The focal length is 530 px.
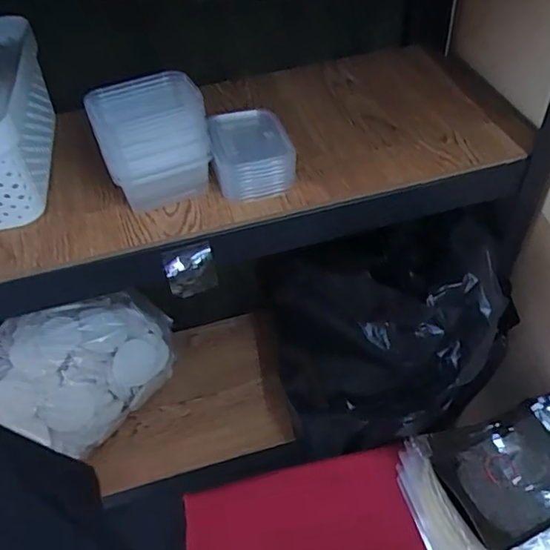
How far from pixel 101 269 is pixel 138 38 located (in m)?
0.291

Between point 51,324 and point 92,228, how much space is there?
33.5 centimetres

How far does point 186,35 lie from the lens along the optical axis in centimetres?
59.1

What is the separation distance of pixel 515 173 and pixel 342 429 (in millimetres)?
384

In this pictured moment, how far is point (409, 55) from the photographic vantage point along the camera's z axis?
2.495 ft

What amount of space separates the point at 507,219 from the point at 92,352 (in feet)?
2.055

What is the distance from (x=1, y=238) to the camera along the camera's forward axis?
56.3 centimetres

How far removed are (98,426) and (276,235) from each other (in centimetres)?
49.1

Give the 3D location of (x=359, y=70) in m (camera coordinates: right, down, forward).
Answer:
(0.121, -0.294, 0.770)

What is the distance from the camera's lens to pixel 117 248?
546 mm

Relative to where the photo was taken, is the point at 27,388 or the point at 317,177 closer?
the point at 317,177

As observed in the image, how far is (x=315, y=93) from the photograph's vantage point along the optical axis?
822 mm

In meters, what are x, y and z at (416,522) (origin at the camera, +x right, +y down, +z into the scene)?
(0.162, 0.283, 0.613)

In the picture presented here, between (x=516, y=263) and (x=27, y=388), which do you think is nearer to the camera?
(x=516, y=263)

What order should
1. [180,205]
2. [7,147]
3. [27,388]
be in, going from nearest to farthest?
[7,147]
[180,205]
[27,388]

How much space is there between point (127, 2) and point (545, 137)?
0.461m

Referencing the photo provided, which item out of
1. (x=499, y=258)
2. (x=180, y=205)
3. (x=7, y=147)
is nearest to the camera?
(x=7, y=147)

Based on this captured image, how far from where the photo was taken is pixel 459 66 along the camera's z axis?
0.715 m

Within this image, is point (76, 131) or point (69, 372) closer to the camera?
point (76, 131)

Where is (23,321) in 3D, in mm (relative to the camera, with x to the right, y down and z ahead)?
(-404, 74, 858)

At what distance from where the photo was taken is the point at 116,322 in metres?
0.859

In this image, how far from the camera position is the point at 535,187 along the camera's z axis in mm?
623

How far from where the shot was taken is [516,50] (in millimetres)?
794
